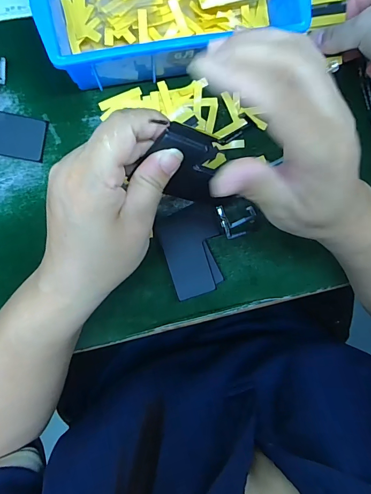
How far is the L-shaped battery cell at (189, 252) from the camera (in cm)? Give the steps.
Endpoints: (180, 209), (211, 291)
True span ≈ 8.0 cm
Span in pixels = √((211 − 180)² + (291 − 209)²) = 88 px
Focal length ≈ 330 px
Depth = focal length × true span / span in pixels = 330 × 8.0 / 88 = 30.0 cm
